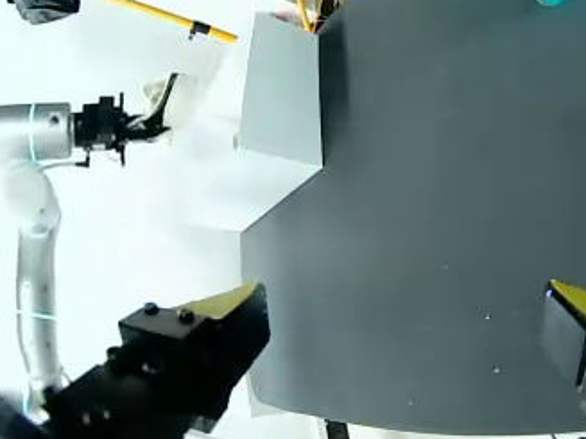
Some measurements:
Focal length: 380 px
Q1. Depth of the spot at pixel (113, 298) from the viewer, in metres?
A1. approx. 1.500 m

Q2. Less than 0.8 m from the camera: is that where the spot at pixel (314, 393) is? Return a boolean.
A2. true

